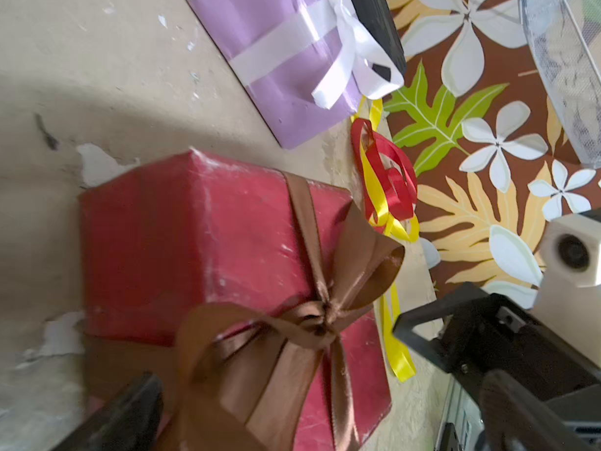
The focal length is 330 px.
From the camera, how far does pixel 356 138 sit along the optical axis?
438 mm

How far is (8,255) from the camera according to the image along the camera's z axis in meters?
0.135

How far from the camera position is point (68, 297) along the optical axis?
148mm

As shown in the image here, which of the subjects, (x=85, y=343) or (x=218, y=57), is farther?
(x=218, y=57)

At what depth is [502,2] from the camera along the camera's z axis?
542mm

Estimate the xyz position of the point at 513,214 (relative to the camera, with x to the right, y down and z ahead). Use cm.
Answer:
(40.1, -2.0, 58.6)

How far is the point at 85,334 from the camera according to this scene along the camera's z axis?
0.149 metres

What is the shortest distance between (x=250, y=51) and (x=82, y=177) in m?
0.147

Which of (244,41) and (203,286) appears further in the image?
(244,41)

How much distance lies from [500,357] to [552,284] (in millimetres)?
59

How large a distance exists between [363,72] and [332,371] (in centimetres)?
20.5

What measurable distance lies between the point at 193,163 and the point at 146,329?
5.8 centimetres

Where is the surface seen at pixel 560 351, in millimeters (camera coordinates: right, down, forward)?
(156, 70, 189)

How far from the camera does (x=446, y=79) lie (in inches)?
24.14

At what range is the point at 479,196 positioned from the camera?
61.3 centimetres

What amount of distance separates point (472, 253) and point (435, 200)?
0.122 metres

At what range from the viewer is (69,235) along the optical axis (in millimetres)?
153

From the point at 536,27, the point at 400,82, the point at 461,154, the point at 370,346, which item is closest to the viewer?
the point at 370,346

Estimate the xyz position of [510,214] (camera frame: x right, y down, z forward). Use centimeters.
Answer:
(39.6, -2.0, 58.9)

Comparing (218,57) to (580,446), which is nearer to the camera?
(580,446)

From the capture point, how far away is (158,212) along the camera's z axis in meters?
0.124

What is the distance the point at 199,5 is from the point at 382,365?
10.31 inches

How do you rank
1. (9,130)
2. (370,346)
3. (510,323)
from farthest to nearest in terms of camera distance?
(510,323), (370,346), (9,130)
